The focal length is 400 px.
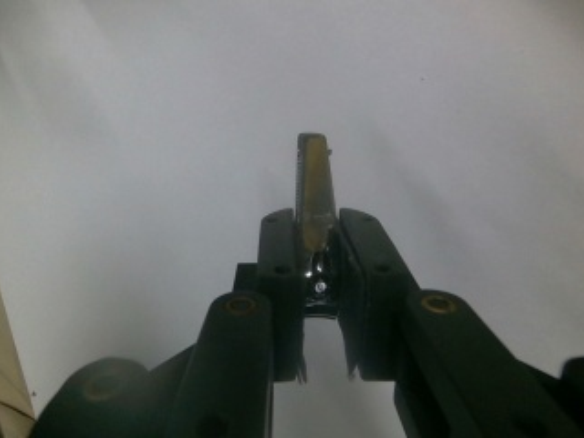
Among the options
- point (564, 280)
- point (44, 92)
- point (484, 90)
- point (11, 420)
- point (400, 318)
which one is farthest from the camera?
point (11, 420)

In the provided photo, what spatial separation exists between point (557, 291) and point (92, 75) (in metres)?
0.244

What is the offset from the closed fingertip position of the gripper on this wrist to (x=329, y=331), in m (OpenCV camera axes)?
(0.009, 0.039, 0.050)

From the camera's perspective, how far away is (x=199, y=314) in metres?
0.171

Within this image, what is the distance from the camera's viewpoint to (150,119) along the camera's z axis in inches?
7.91

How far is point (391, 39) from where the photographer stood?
0.639 feet

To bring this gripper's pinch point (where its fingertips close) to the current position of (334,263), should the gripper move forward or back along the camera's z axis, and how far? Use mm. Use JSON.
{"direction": "back", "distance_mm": 24}

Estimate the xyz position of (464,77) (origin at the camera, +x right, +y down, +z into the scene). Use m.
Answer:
(0.079, -0.065, 0.184)

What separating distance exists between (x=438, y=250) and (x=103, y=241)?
0.498 feet

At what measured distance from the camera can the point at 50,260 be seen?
0.614 ft

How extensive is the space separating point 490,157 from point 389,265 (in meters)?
0.121

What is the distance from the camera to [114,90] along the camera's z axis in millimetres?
209

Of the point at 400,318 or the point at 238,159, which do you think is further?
the point at 238,159

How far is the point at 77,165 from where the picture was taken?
0.654 ft

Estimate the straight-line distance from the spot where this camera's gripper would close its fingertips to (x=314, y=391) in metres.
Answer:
0.076

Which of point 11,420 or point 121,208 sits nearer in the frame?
point 121,208

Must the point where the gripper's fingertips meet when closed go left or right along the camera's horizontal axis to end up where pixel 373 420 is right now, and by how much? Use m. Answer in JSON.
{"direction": "right", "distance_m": 0.025}

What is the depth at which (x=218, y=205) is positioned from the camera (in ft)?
0.601

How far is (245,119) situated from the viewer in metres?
0.194

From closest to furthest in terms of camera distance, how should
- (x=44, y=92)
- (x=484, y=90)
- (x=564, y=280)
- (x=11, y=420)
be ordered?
1. (x=564, y=280)
2. (x=484, y=90)
3. (x=44, y=92)
4. (x=11, y=420)

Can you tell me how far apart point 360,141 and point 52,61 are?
180 mm

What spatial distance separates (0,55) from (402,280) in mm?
267

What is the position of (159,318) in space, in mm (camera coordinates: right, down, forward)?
(-58, 44, 173)

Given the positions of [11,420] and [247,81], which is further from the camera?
[11,420]

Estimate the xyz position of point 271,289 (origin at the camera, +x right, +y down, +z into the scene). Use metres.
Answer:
(-0.004, 0.013, 0.075)

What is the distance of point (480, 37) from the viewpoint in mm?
189

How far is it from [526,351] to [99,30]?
263 mm
